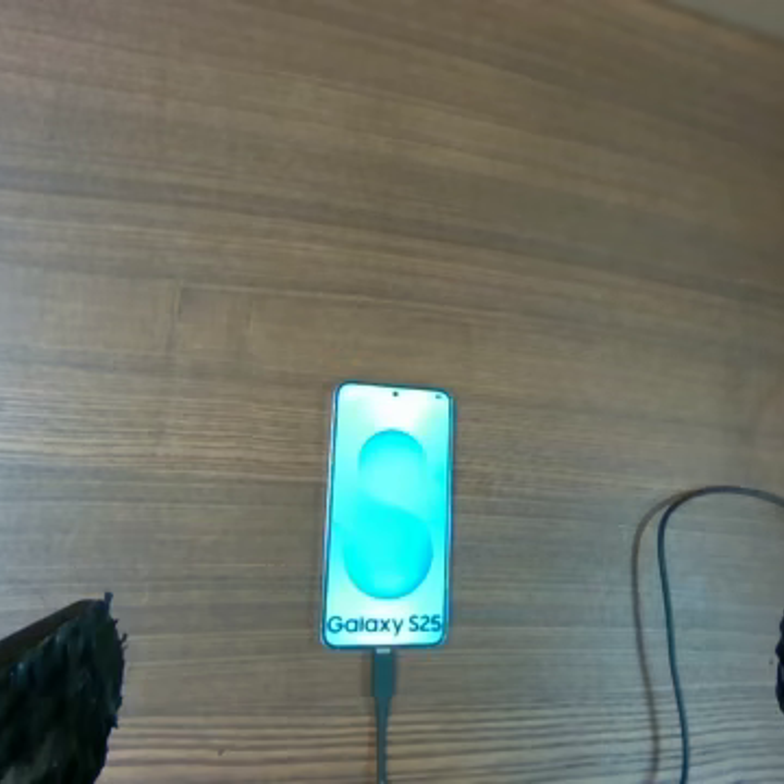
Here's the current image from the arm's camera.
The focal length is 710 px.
tcp to the phone along the approach axis, how far
Measure in centimeters. Round it. Answer: 24
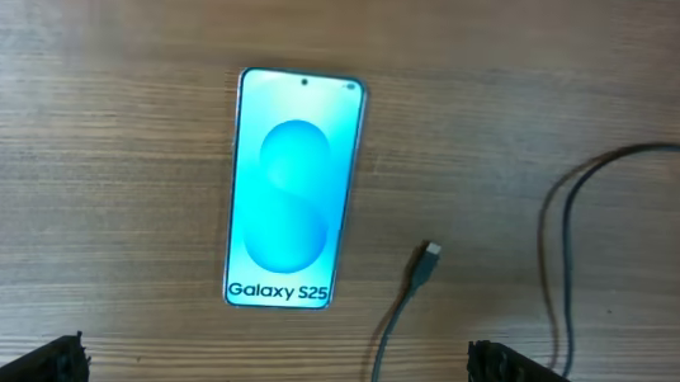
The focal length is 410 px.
tcp to the phone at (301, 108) along the approach axis, how far
Measure in centimeters. Round it. Answer: 16
